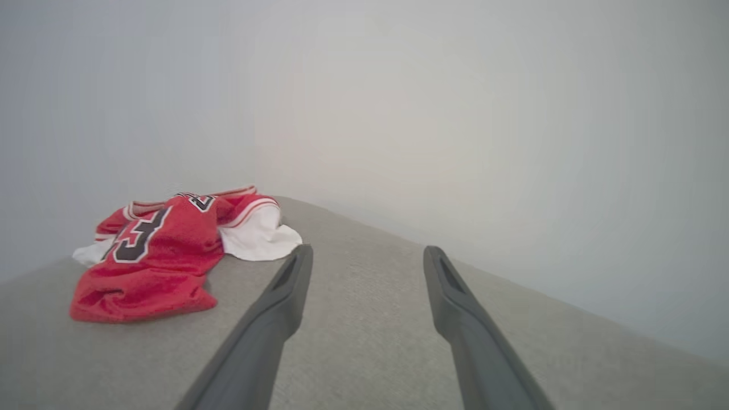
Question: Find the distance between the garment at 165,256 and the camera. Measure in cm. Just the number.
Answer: 31

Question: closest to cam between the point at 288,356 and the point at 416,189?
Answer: point at 288,356

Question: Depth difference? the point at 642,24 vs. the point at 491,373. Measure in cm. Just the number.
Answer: 25

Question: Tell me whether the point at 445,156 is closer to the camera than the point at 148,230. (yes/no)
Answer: no

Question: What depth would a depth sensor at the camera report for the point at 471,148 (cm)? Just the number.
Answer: 47

